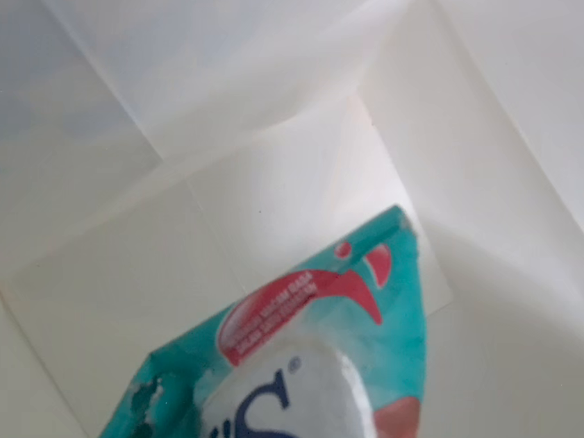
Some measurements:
Tell me if pixel 347,380 is nearer to the camera than 10 cm.
A) No
B) Yes
Answer: B
Does pixel 280,409 appear deeper in the image than pixel 189,218?
A) Yes
B) No
Answer: B
Estimate the distance between the camera and pixel 403,121.
A) 18 cm
B) 11 cm
Answer: A
How far into the scene is pixel 92,246, counting from the camera?
A) 74 cm
B) 36 cm
C) 18 cm
Answer: C
Give the depth of pixel 282,405 relative to the camera.
A) 14 cm
B) 10 cm
C) 7 cm
D) 5 cm
Answer: C
Could you estimate how far pixel 348,437 is from the camera?
A) 6 cm
B) 11 cm
Answer: A
How far are pixel 347,380 and pixel 92,246 from each other?
A) 4 cm
B) 26 cm
C) 14 cm
D) 7 cm
Answer: C
